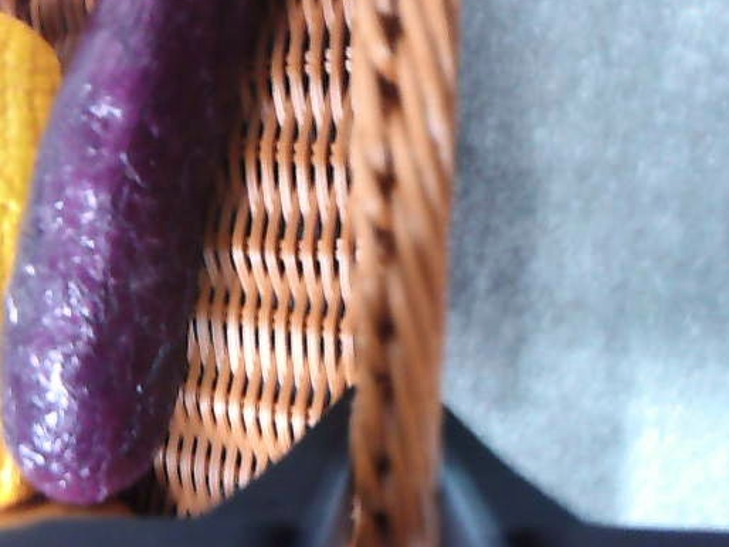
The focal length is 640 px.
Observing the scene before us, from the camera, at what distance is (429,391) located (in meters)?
0.098

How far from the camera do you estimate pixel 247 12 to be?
0.491 feet

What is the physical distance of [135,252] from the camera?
15.0cm

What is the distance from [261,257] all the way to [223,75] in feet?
0.153

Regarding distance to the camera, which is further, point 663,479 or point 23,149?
point 23,149

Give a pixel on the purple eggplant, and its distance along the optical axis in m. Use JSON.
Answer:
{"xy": [117, 220], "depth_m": 0.146}

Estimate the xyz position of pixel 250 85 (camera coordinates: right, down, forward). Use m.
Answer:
(-0.028, -0.047, 0.162)

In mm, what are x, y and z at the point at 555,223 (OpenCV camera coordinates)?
(45, -12, 150)

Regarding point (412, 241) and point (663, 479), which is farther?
point (663, 479)

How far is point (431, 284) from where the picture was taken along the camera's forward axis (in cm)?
9.4

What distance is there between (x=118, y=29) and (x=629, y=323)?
13.0cm

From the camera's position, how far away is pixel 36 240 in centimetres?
15.2

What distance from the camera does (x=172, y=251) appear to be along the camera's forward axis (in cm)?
15.7

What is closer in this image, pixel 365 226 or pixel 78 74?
pixel 365 226

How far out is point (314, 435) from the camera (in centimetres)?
10.4

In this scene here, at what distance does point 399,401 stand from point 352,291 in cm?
6.9

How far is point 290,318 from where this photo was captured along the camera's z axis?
0.170 m

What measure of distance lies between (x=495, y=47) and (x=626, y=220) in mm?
51
